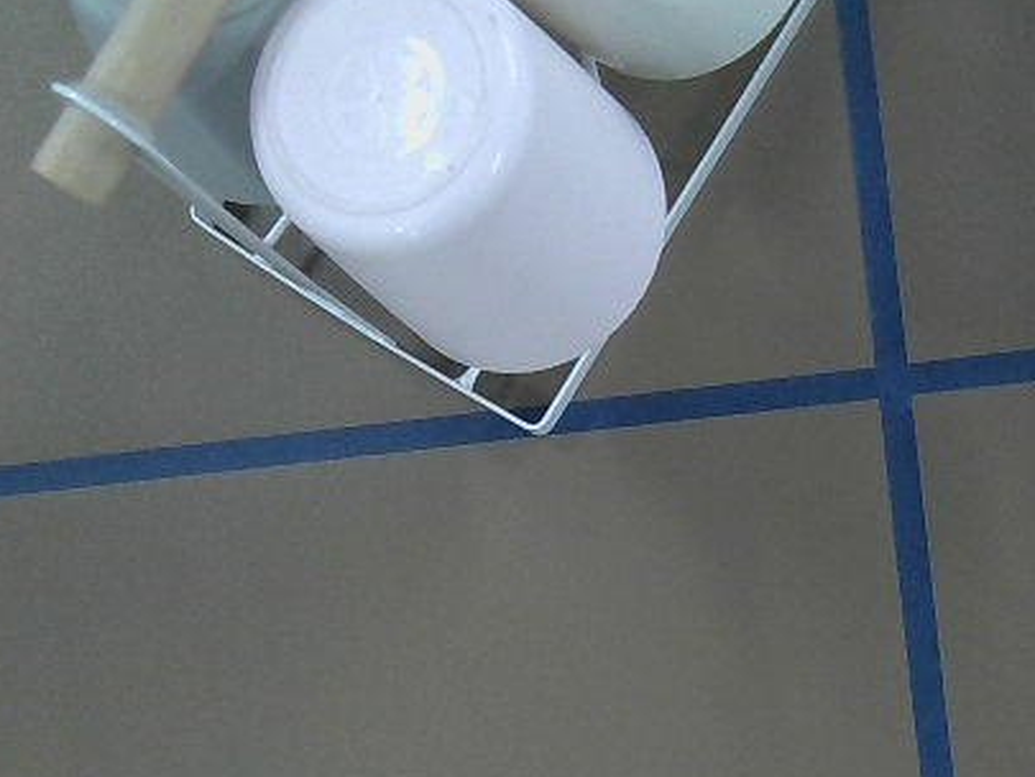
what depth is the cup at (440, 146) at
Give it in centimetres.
22.1 cm or so.
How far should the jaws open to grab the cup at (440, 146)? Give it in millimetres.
Somewhere near 61 mm.
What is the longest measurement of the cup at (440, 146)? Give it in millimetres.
It's 98 mm long.
